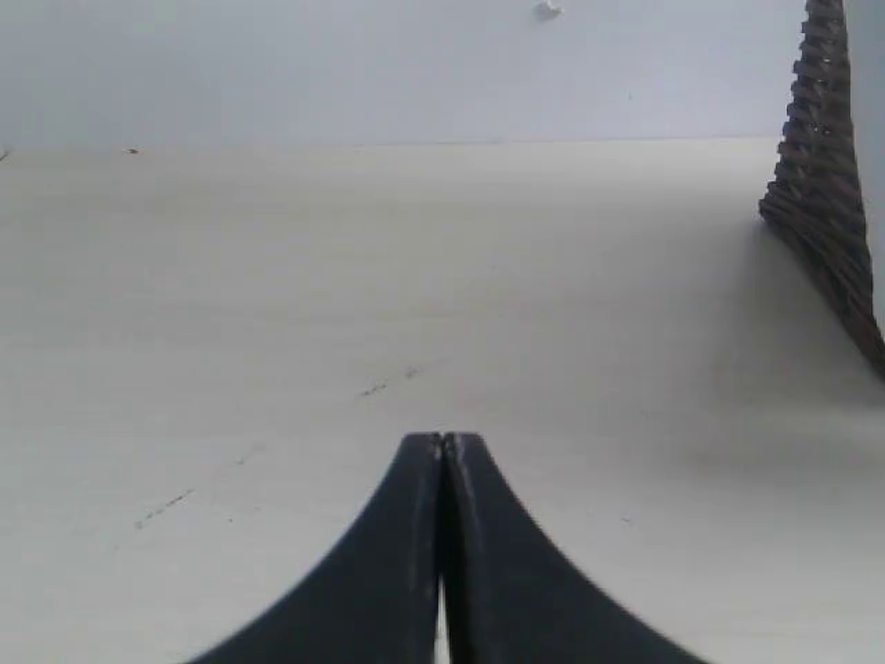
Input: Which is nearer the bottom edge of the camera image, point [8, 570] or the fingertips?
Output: Point [8, 570] is closer to the bottom edge than the fingertips.
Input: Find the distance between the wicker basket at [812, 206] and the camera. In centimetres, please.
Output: I'd say 44.4cm.
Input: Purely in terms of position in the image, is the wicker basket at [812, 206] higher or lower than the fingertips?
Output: The wicker basket at [812, 206] is higher in the image.
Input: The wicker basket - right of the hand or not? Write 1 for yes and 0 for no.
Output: 1
